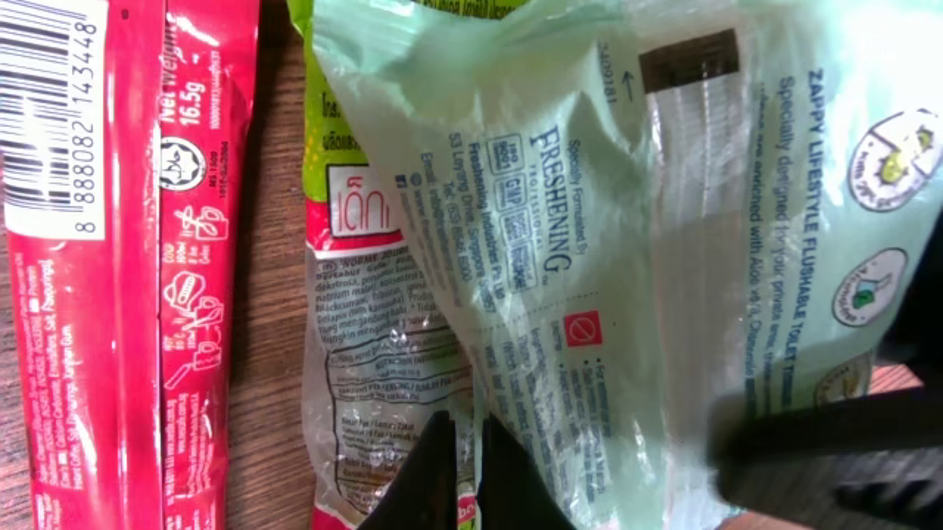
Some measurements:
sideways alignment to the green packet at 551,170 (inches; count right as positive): +0.5
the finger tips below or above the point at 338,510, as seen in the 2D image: above
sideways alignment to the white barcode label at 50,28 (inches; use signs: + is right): -2.1
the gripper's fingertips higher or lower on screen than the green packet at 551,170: lower
